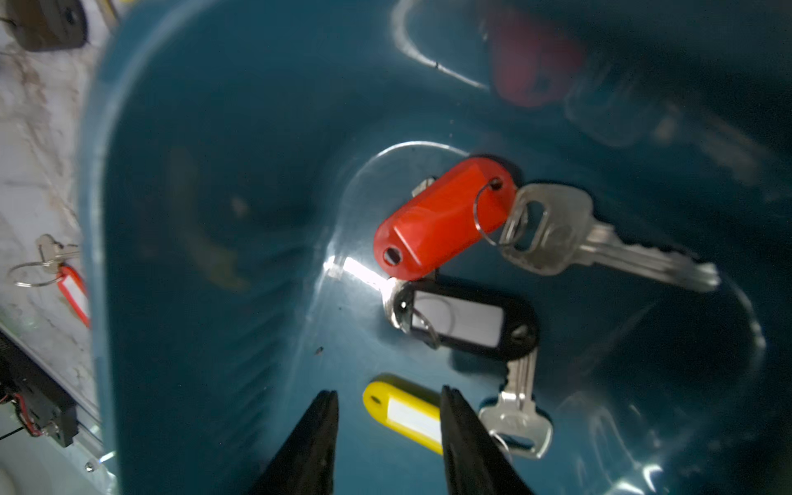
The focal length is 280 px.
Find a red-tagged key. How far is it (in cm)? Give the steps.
Pixel: (430, 231)
Edges: (379, 264), (509, 174)
Size in the image = sqrt((509 - 379)^2 + (264 - 174)^2) = 158 px
Physical size ≈ 4.7 cm
Depth = focal length * physical size / size in the image = 280 * 4.7 / 158 = 8.3 cm
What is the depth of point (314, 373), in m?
0.129
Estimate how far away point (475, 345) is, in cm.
9.1
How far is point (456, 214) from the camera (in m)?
0.081
